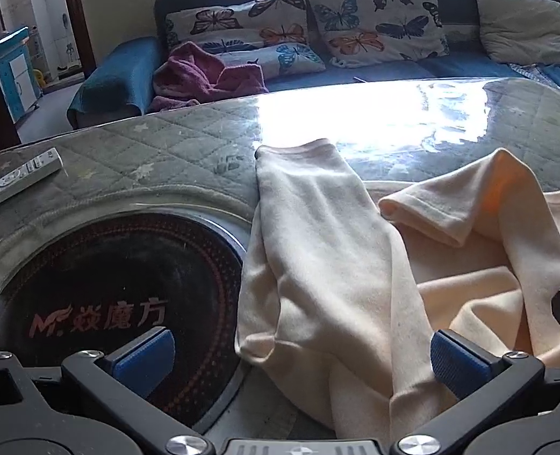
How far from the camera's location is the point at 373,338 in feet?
0.643

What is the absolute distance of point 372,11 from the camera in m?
1.601

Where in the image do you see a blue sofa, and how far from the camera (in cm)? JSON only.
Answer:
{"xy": [408, 65], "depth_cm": 158.8}

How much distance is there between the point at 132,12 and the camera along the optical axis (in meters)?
1.686

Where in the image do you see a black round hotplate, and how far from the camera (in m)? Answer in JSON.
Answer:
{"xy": [96, 287], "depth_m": 0.287}

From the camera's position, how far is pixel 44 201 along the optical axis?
1.274ft

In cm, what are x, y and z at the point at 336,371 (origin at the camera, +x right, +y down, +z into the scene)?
(2.8, 7.2, 19.1)

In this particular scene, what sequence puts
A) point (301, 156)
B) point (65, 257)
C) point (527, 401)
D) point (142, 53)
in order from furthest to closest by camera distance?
1. point (142, 53)
2. point (301, 156)
3. point (65, 257)
4. point (527, 401)

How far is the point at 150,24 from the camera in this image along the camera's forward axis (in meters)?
1.734

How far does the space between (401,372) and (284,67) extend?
4.974 ft

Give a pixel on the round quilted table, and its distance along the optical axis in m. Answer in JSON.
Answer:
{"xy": [151, 157], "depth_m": 0.428}

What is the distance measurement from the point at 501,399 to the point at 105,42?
7.067 ft

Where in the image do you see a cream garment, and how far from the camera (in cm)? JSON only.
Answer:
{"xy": [327, 276], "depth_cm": 24.3}

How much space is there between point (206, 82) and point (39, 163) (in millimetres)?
990

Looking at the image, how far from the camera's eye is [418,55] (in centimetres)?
165.6

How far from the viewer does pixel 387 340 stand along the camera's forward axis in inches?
7.88

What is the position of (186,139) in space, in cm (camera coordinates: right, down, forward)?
(-11.0, -10.2, 45.1)

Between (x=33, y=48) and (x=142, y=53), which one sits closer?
(x=142, y=53)

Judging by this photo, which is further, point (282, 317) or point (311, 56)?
point (311, 56)

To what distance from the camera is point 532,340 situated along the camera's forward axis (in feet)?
0.594

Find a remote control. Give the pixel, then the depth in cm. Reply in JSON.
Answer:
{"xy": [10, 183], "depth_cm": 40.6}

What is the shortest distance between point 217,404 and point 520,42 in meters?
2.191
